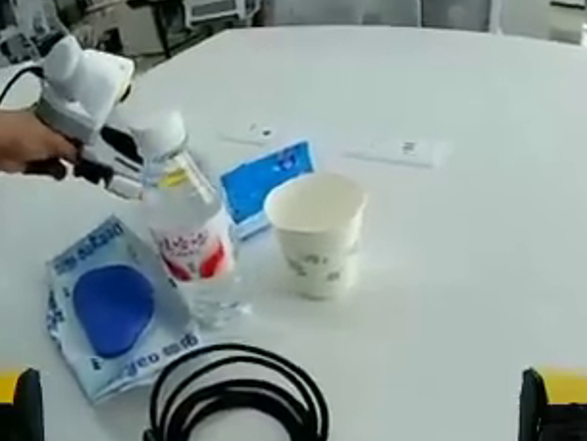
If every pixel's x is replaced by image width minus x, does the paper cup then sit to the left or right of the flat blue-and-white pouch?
Left

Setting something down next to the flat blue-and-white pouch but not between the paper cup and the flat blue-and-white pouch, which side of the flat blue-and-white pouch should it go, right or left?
Left

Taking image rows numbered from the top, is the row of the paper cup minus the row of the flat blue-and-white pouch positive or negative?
Negative

